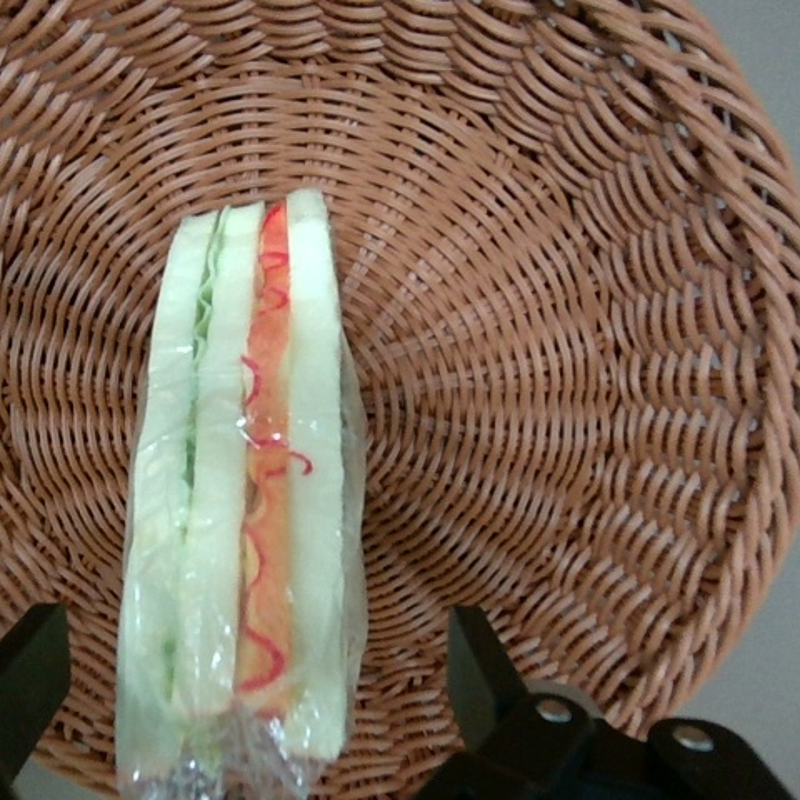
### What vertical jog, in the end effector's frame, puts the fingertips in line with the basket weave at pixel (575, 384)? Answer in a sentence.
The gripper's vertical error to the basket weave at pixel (575, 384), expressed in its own frame, is 2.0 inches up.

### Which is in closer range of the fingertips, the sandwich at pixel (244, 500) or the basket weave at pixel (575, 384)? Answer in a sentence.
Measured against the sandwich at pixel (244, 500) and the basket weave at pixel (575, 384), the gripper tips sit closer to the sandwich.

